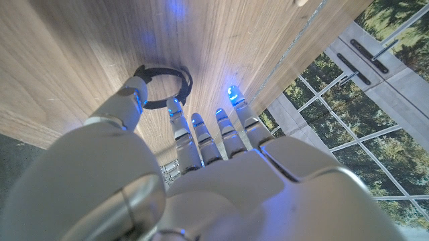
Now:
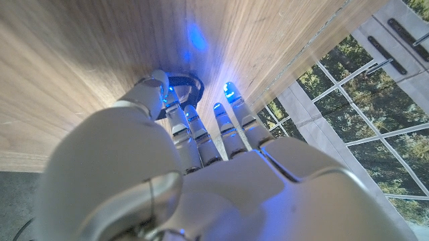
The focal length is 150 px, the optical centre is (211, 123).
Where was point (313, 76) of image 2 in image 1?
[296, 88]
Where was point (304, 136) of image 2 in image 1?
hidden
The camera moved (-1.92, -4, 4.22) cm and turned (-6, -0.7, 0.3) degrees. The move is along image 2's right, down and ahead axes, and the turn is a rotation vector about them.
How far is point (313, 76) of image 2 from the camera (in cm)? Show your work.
Same point in image 1: (296, 88)
Lens distortion: small
With the camera's turn undone = (296, 88) rotated by (6, 0.7, -0.3) degrees = (301, 70)
Shift in x = 301 − 313 = -12 px
Pixels from centre = 301 − 211 = 90 px
Depth = (focal length × move right − pixels from centre × move ahead) / shift = (150 × (-1.92) − 90 × 4.22) / (-12) = (-288 − 379.8) / (-12) = -667.8 / (-12) = 55.6 cm
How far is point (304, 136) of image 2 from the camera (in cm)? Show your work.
Same point in image 1: hidden, so can't triangulate
Depth ≈ 73.8 cm
